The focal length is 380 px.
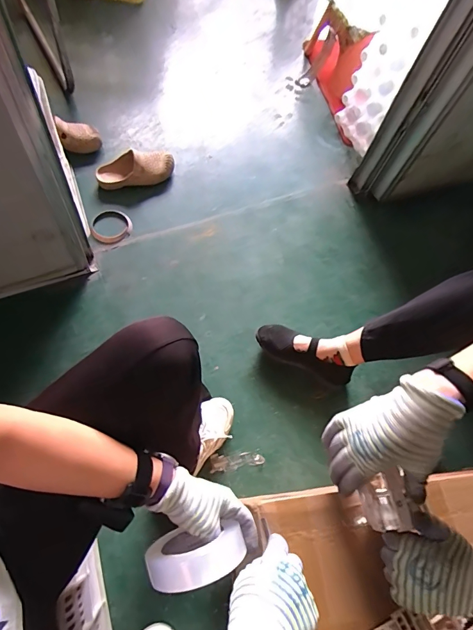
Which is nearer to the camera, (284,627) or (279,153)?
(284,627)

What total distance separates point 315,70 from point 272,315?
94.2cm

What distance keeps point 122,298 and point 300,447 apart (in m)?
0.60

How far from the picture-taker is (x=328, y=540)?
0.51m

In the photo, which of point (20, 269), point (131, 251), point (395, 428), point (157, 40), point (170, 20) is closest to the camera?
point (395, 428)

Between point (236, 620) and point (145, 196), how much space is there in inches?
42.25

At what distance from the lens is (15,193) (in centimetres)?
75.0

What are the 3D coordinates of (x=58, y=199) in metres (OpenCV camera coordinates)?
(-0.384, -0.246, 0.805)

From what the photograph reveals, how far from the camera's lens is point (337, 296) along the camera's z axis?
1065 millimetres

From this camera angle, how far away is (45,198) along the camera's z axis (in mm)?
777

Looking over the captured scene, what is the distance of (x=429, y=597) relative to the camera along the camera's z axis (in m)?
0.43

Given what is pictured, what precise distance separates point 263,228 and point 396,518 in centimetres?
85.4

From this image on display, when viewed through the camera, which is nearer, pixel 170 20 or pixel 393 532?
pixel 393 532

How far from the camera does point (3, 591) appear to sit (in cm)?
35.3

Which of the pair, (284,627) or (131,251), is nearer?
(284,627)

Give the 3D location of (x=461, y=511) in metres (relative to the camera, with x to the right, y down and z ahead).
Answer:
(0.322, 0.286, 0.549)

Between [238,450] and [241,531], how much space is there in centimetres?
39.4

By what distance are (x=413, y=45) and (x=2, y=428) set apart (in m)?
1.22

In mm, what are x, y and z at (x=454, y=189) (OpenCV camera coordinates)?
(724, -413, 1361)

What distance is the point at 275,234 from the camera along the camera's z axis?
3.764ft

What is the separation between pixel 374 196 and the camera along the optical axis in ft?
3.90

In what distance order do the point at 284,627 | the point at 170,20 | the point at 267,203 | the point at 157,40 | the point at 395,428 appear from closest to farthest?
the point at 284,627 < the point at 395,428 < the point at 267,203 < the point at 157,40 < the point at 170,20

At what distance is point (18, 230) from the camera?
0.82 metres
